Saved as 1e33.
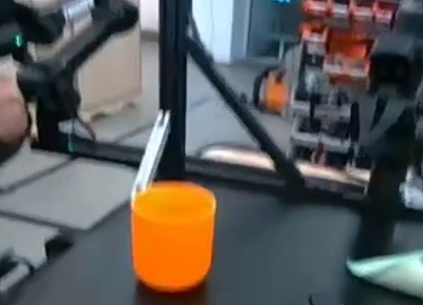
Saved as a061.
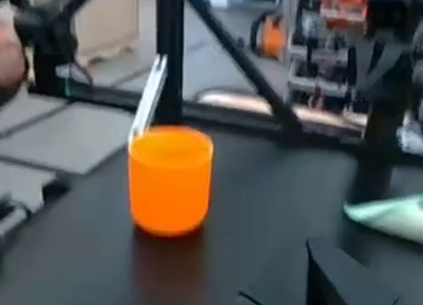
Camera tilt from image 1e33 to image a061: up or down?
down
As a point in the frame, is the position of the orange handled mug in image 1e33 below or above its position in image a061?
below
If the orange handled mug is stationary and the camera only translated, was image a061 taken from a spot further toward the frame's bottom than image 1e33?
yes
